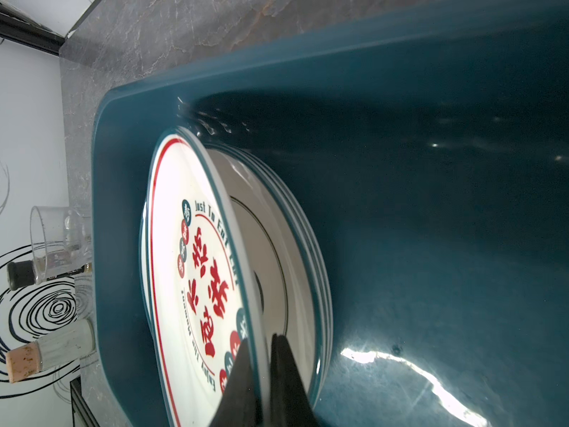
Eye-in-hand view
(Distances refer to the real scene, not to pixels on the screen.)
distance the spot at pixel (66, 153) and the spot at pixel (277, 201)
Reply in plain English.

Looks like 22.0 inches.

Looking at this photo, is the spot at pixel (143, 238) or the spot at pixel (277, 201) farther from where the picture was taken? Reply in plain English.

Looks like the spot at pixel (143, 238).

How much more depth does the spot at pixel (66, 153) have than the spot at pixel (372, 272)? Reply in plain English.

12.1 inches, approximately.

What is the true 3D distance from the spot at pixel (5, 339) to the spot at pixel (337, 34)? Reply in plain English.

Close to 30.3 inches.

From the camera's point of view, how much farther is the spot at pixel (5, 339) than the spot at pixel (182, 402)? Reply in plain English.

I'd say 10.3 inches.

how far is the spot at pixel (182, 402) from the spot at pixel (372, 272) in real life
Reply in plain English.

7.0 inches

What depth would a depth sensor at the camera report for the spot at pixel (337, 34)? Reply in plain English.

Roughly 2.8 inches from the viewpoint.

